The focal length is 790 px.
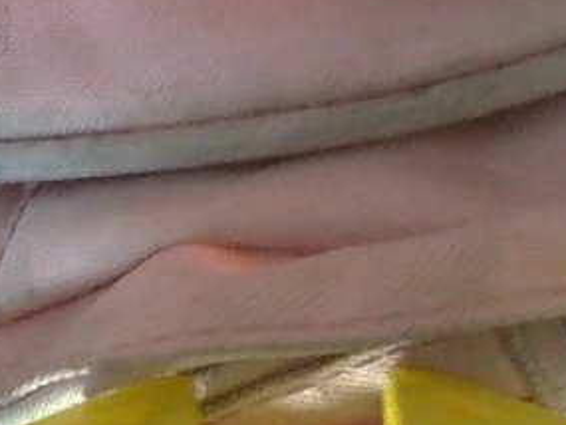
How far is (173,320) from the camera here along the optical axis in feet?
0.276

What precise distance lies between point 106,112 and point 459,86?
0.123 ft

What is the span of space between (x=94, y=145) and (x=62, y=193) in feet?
0.037

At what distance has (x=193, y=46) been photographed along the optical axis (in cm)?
8.2

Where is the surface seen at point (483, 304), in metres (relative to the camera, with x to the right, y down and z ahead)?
(0.020, 0.009, 0.080)

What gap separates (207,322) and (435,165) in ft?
0.097

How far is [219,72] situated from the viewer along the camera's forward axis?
0.082m

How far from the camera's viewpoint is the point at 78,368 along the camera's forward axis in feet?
0.286

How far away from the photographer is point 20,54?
0.279 ft

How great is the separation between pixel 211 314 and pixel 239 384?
0.013 meters

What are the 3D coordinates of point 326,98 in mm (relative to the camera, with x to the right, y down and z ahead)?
(5, -12, 82)

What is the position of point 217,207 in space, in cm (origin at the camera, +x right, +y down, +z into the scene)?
(-0.7, -0.1, 8.7)

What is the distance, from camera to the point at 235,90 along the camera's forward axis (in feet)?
0.270

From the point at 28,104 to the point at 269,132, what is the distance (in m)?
0.027

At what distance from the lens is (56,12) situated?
85mm

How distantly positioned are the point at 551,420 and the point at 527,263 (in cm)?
1.5

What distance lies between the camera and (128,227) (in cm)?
8.9

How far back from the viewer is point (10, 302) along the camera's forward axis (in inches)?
3.67
